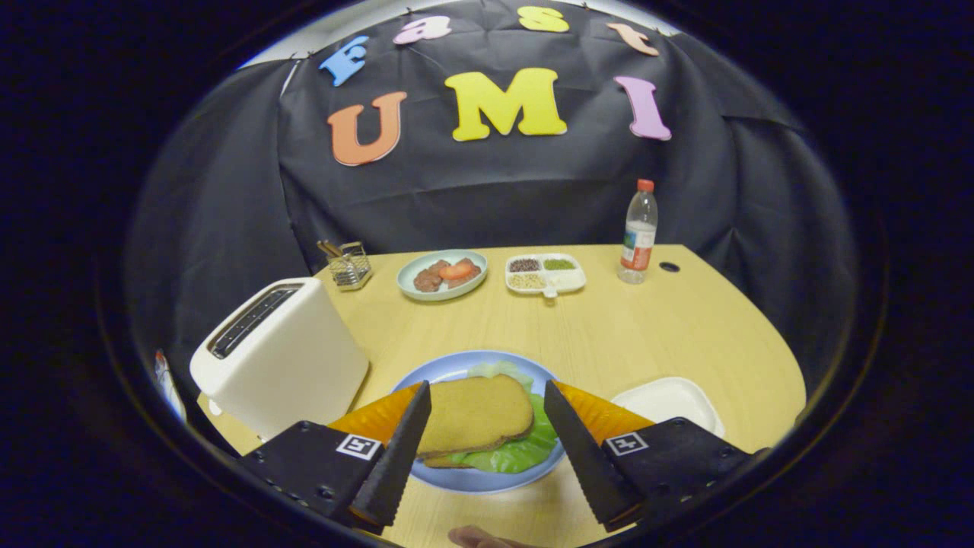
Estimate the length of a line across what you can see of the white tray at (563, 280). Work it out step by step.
Actual size ~ 16.0 cm
Opposite edges: (505, 278), (584, 273)
Apparent size = sqrt((584 - 505)**2 + (278 - 273)**2) = 79 px
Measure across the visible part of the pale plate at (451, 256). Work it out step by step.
Actual size ~ 20.1 cm
Opposite edges: (398, 284), (487, 266)
Apparent size = sqrt((487 - 398)**2 + (284 - 266)**2) = 91 px
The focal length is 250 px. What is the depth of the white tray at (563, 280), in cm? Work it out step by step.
Depth = focal length * actual size / apparent size = 250 * 16.0 / 79 = 50.6 cm
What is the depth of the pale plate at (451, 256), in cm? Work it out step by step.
Depth = focal length * actual size / apparent size = 250 * 20.1 / 91 = 55.2 cm
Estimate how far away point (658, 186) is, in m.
0.643
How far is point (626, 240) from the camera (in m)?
0.426
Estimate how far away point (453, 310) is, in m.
0.423
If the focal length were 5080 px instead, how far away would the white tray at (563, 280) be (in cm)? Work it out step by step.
Depth = focal length * actual size / apparent size = 5080 * 16.0 / 79 = 1028.9 cm
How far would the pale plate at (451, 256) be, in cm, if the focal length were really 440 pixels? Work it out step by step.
Depth = focal length * actual size / apparent size = 440 * 20.1 / 91 = 97.2 cm
